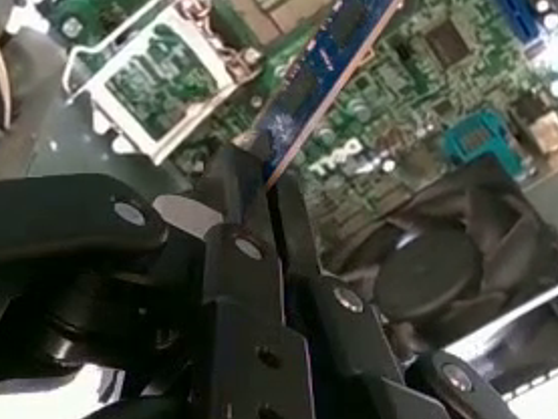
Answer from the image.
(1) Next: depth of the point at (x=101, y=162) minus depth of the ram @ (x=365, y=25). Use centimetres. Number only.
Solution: 17.6
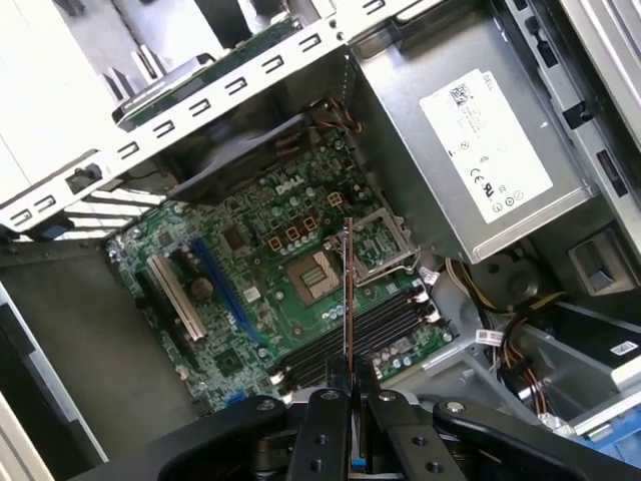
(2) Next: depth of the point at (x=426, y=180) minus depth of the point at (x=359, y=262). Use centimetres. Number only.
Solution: -13.7
